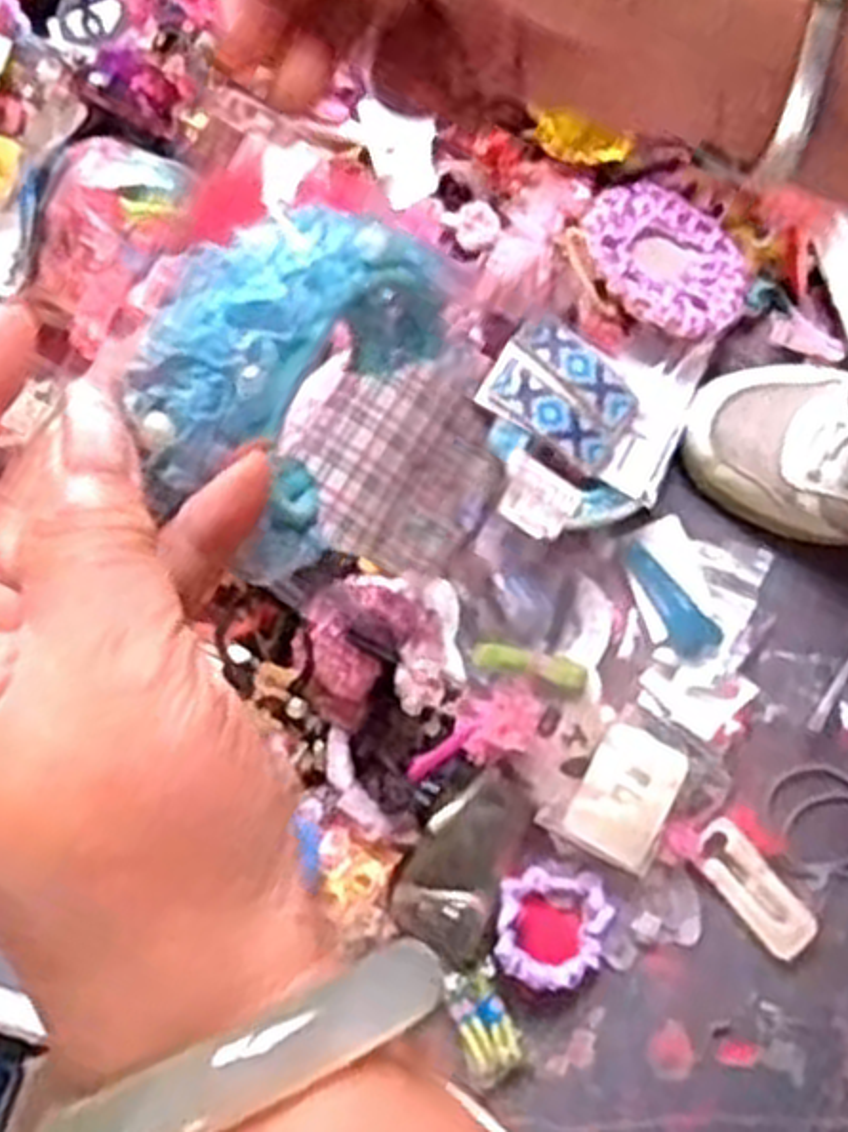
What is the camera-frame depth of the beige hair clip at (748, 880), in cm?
75.6
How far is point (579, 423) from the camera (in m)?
0.771
